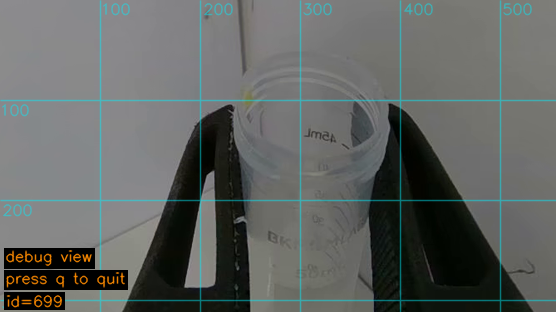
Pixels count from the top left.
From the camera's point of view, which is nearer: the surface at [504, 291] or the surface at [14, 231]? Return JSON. {"estimate": "surface at [504, 291]"}
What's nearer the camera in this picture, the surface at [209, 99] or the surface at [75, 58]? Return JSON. {"estimate": "surface at [75, 58]"}
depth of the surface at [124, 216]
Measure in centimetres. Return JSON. {"estimate_cm": 31.2}
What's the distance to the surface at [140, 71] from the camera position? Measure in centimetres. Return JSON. {"estimate_cm": 26.2}
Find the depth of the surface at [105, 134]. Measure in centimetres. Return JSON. {"estimate_cm": 27.1}
